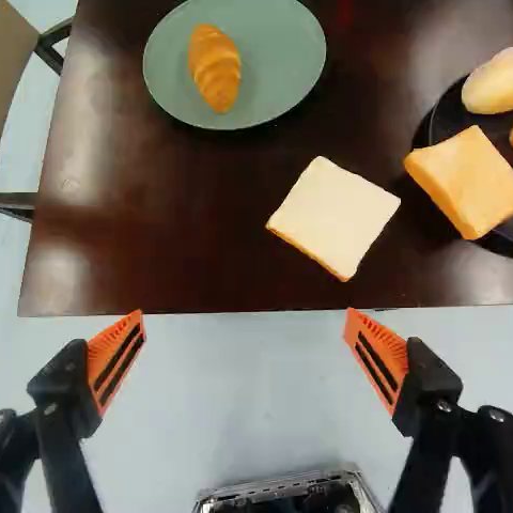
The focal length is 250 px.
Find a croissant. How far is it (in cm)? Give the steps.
Position in the image: (214, 53)
Edge pixels: (214, 27), (214, 110)
Size in pixels = 110 - 27 = 83 px
True size ≈ 10.6 cm
Distance = focal length · true size / size in pixels = 250 · 10.6 / 83 = 31.9 cm
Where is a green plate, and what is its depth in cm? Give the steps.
Position in the image: (278, 36)
Edge pixels: (143, 64), (323, 64)
Size in pixels = 323 - 143 = 180 px
True size ≈ 24.9 cm
Distance = focal length · true size / size in pixels = 250 · 24.9 / 180 = 34.6 cm
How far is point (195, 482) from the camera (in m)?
0.904
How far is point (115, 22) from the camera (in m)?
0.397
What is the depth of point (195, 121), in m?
0.332
